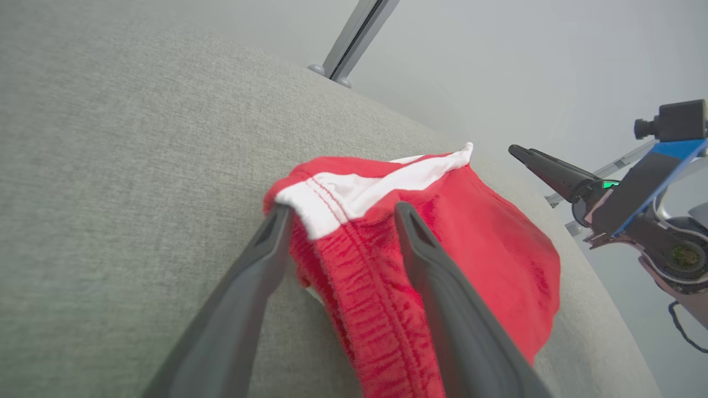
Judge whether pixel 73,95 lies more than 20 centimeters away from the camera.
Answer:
no
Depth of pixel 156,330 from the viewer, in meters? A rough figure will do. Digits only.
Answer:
0.10
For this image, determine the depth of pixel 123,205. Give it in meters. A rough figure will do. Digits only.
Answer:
0.11
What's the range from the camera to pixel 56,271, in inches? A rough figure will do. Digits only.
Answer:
4
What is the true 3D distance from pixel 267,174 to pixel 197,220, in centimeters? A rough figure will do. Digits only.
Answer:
5
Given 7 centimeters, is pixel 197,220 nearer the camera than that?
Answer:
no
